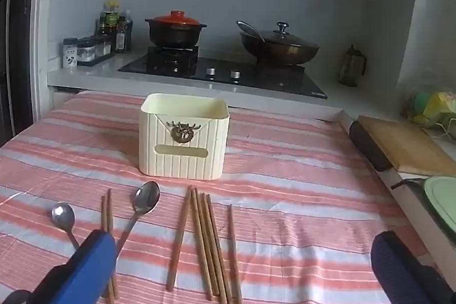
Hey, how wide's the cream utensil holder seen at (182,131)? Report lengths in millimetres. Roughly is fine. Don't use digits.
One hundred fifty-six millimetres.
How distant is the cream utensil holder seen at (182,131) from the spoon seen at (61,213)? Report lengths in millimetres. Roughly is fine. Don't use digits.
Two hundred forty-five millimetres.
Tell me how far into the scene the spoon seen at (61,213) sits, measured from the camera. Report lengths in millimetres. Roughly is fine. Don't use digits.
Three hundred eighty-seven millimetres.
Could you estimate how far the cream utensil holder seen at (182,131) is from the camera? Report lengths in millimetres. Roughly is fine. Don't use digits.
Five hundred twenty-seven millimetres.
